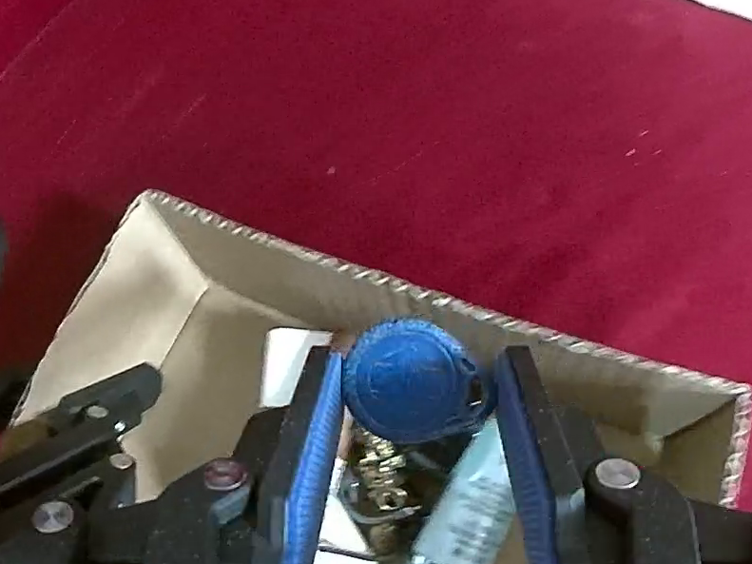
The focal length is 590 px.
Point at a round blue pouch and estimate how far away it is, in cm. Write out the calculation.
Pixel: (406, 379)
Endpoints: (403, 319), (423, 443)
Size in the image = sqrt((423 - 403)**2 + (443 - 319)**2) = 126 px
Real size ~ 2.7 cm
Distance from the camera = focal length * real size / size in the image = 590 * 2.7 / 126 = 12.6 cm
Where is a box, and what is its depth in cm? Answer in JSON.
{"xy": [735, 408], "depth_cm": 14.5}
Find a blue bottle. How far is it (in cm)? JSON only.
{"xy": [449, 551], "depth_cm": 16.5}
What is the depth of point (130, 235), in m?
0.19
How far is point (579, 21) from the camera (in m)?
0.33
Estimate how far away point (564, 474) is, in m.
0.08
